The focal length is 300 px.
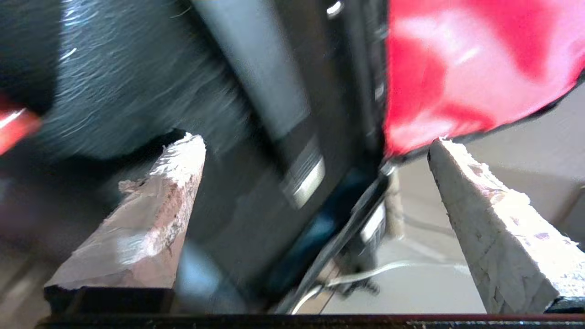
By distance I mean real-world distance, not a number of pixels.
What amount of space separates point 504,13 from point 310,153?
176mm

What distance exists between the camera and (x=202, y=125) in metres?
0.15

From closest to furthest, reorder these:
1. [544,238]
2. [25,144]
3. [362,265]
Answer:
1. [544,238]
2. [25,144]
3. [362,265]

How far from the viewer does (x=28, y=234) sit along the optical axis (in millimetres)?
109

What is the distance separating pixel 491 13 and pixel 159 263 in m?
0.27

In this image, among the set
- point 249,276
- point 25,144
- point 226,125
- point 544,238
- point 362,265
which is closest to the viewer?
point 544,238

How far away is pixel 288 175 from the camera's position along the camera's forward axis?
0.698 ft

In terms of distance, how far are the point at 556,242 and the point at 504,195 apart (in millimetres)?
18

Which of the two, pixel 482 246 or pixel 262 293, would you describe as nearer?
pixel 482 246

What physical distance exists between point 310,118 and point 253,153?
0.176 ft

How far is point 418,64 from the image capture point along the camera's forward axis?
24.0 cm

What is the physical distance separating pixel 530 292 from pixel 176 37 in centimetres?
14.7

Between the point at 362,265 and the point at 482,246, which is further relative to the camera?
the point at 362,265

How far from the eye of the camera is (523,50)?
0.23 meters

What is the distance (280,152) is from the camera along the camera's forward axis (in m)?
0.20

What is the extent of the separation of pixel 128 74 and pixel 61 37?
23 mm

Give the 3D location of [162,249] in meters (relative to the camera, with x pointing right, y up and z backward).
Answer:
(-0.035, -0.023, -0.078)

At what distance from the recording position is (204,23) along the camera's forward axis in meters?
0.13

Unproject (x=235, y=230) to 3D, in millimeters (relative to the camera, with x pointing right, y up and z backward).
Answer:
(-39, -44, -195)

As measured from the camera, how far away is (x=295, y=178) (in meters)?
0.22

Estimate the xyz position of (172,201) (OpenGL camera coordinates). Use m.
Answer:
(-0.036, -0.011, -0.087)

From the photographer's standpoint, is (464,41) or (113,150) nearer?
(113,150)

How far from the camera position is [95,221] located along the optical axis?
126 millimetres
